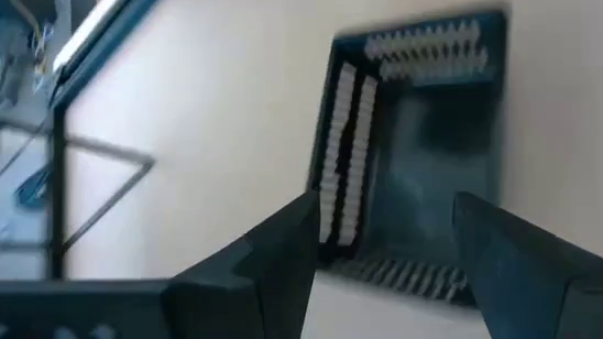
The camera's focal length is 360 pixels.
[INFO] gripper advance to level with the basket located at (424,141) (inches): 6
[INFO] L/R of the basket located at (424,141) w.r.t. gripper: right
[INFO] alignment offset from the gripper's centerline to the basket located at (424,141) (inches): 2 to the right, 1 down
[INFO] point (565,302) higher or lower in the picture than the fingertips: lower
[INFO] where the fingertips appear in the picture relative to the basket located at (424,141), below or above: below
